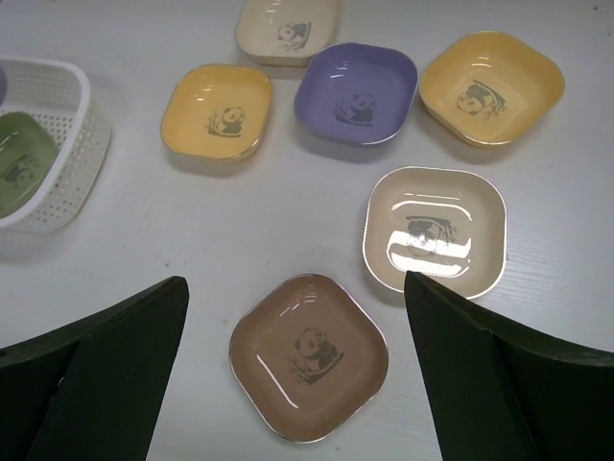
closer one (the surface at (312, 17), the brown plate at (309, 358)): The brown plate at (309, 358).
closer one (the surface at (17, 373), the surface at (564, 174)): The surface at (17, 373).
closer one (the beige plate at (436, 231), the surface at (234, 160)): The beige plate at (436, 231).
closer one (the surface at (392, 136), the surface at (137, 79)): The surface at (392, 136).
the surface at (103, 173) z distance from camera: 53.2 centimeters.
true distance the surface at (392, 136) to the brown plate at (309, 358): 26.8 centimeters.
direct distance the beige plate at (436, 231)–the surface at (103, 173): 45.6 centimeters.
